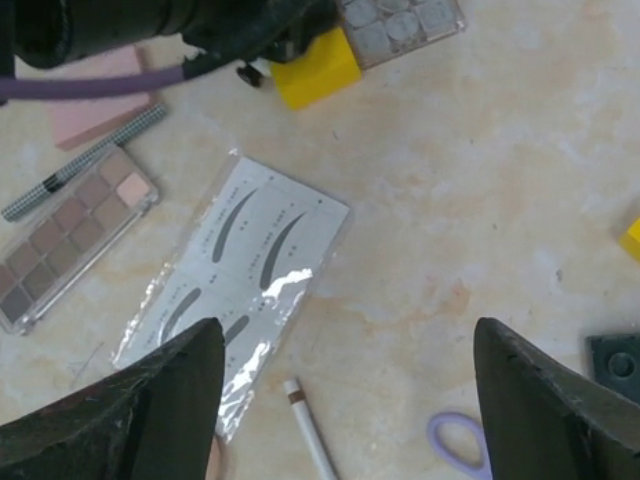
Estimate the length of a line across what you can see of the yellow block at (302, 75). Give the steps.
Real size ≈ 4.9 cm
Endpoints: (277, 88), (350, 52)
Size in the image = √((350 - 277)² + (88 - 52)²) = 81 px
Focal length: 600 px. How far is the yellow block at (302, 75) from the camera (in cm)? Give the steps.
Depth = focal length × real size / size in the image = 600 × 4.9 / 81 = 36.3 cm
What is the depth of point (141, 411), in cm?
9.0
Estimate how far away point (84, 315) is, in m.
0.375
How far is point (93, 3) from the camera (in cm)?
21.5
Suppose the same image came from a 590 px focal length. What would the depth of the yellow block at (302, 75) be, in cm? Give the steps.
Depth = focal length × real size / size in the image = 590 × 4.9 / 81 = 35.7 cm
